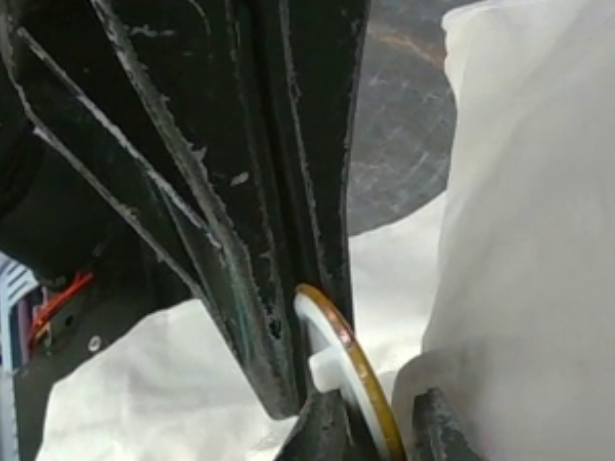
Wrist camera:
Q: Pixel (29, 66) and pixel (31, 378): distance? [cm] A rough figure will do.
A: 36 cm
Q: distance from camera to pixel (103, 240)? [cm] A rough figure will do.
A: 48 cm
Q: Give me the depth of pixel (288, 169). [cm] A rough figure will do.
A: 14 cm
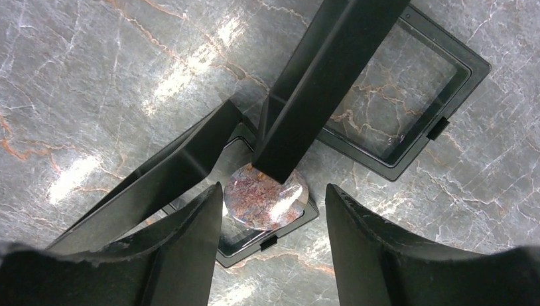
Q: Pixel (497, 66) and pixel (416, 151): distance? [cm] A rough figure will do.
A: 5 cm
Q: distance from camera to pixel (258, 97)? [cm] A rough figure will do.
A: 14 cm
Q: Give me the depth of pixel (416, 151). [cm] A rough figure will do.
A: 14 cm
